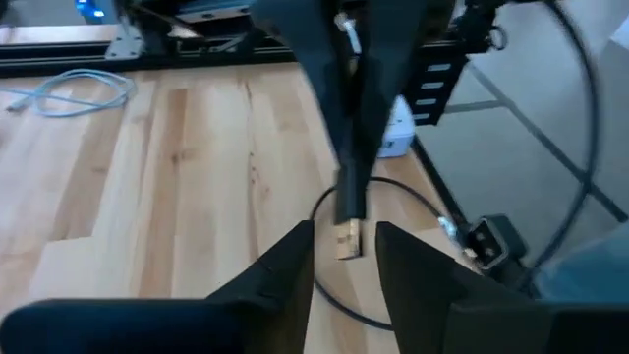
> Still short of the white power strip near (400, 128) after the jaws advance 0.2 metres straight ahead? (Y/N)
Y
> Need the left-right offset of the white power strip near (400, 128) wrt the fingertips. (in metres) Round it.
0.10 to the right
